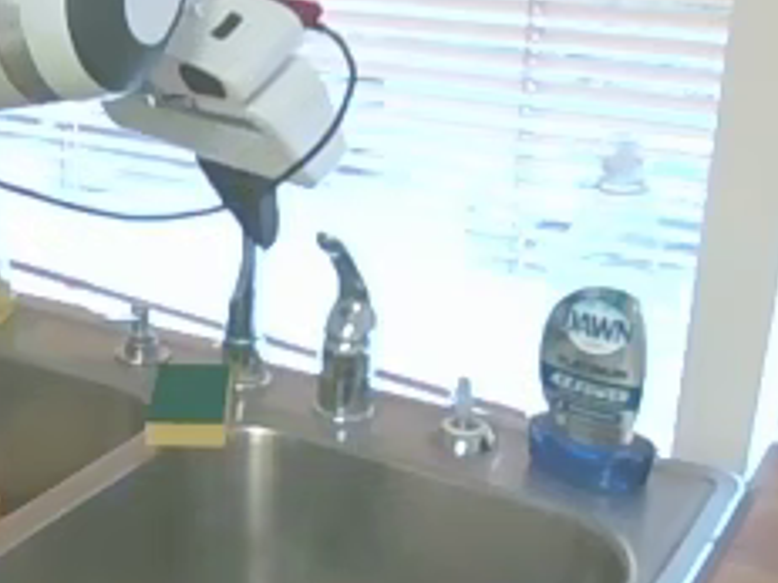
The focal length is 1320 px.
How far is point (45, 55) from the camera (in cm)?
66.7
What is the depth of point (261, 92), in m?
0.766
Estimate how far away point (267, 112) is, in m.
0.763
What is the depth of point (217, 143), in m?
0.839
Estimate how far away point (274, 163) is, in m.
0.806
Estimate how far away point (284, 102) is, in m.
0.767
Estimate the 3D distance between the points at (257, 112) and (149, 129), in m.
0.148
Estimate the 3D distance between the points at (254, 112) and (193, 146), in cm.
10.9
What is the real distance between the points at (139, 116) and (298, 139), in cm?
15.3
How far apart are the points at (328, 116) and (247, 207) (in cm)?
12.5
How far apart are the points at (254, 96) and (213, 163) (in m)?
0.120
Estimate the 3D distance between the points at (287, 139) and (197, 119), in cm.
8.5
